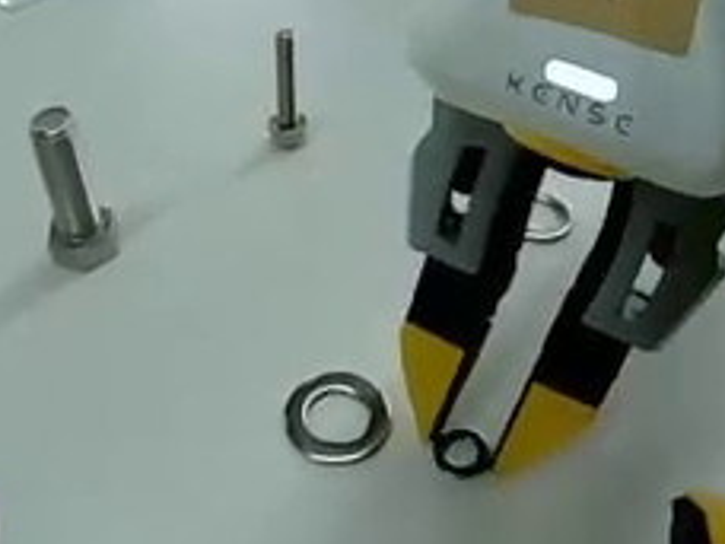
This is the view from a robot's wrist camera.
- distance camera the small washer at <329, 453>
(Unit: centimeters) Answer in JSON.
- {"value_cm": 21.1}
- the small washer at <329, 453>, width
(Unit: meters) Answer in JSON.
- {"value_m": 0.036}
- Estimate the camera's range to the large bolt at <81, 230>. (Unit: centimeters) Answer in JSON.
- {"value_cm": 27.0}
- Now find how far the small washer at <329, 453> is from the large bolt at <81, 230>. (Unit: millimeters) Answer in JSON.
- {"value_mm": 138}
